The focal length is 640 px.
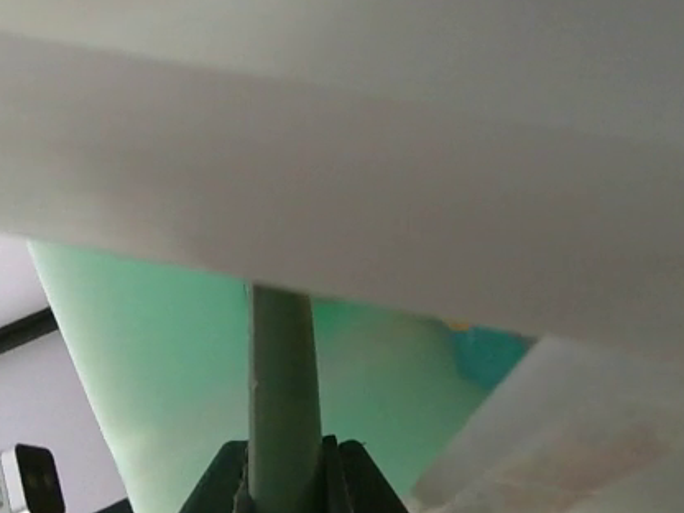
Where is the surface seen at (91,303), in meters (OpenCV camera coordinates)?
(-0.056, 0.010, 0.137)

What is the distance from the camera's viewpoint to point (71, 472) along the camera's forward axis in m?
0.811

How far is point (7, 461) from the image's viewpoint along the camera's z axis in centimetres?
34.2

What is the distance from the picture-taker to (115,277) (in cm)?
13.7

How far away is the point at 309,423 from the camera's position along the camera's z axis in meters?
0.081

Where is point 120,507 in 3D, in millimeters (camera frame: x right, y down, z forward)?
(-119, 135, 336)

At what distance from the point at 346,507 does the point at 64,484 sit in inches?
33.90

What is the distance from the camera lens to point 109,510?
335 millimetres

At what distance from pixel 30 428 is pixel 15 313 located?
0.157m

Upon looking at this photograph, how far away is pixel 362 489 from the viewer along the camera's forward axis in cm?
7.6

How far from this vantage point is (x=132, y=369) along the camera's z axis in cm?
13.3

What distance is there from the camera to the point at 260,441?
0.079 m

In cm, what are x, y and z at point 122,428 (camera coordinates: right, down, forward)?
(-4.6, 3.6, 13.1)

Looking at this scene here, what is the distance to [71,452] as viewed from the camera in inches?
32.26
